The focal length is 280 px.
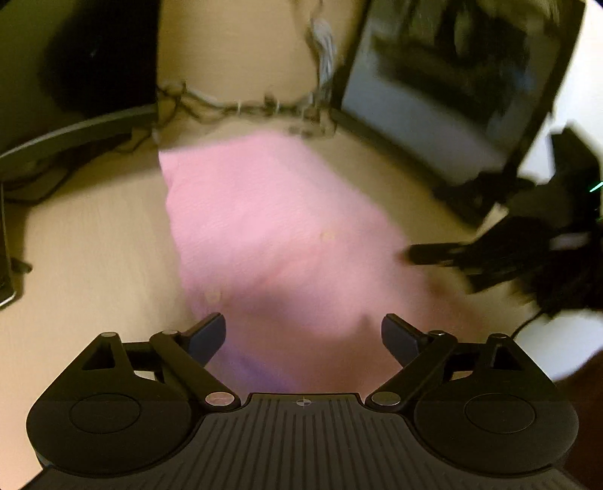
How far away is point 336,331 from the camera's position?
196 mm

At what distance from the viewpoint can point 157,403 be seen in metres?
0.055

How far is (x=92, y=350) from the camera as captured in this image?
7.0 centimetres

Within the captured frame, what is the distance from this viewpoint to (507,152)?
304mm

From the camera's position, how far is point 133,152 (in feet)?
1.023

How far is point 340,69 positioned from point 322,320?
48.3 cm

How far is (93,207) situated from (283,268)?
8.13 inches

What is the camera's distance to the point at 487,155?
33.0 cm

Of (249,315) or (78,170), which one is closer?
(249,315)

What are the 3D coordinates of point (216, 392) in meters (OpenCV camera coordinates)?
(-0.023, 0.037, 0.063)

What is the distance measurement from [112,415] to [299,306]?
0.164m

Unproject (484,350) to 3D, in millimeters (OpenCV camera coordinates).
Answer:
(57, 33, 73)

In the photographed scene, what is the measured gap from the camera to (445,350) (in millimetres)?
78

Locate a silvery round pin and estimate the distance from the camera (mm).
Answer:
[218, 398], 61 mm

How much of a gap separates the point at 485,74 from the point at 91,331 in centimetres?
52.3

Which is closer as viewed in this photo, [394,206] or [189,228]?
[189,228]

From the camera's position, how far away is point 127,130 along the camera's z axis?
20.0cm

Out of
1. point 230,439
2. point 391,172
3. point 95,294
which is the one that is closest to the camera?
point 230,439
